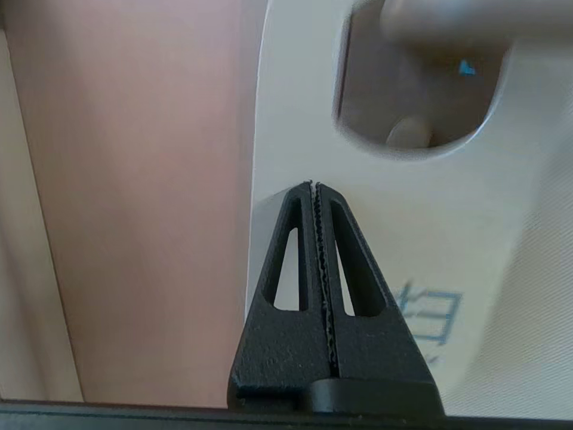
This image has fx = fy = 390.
Question: In the actual world, the door handle at 488,21 is how far from pixel 41,190?
Answer: 47.8 centimetres.

Question: Ranking pixel 41,190 and the door handle at 488,21 by distance from the camera, which comes out farther?
Answer: Pixel 41,190.

Question: When you look at this picture and think about how far things are from the camera, which would you say is nearer, pixel 164,27 or pixel 12,229?
Answer: Pixel 164,27.

